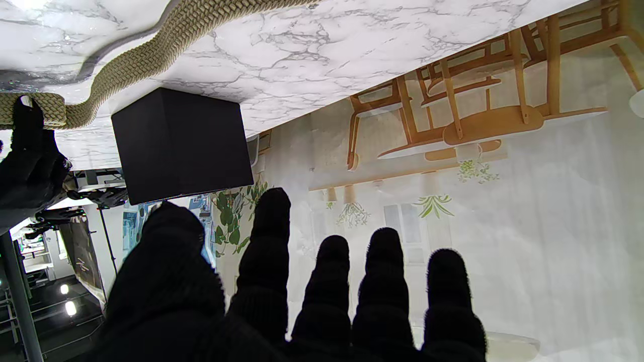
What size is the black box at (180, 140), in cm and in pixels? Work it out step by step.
Actual size ≈ 19.8 cm
Endpoints: (118, 152), (243, 129)
Apparent size = sqrt((243 - 118)^2 + (152 - 129)^2) = 127 px
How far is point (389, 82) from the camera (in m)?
0.678
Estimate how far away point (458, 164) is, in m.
0.600
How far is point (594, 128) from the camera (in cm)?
48.9
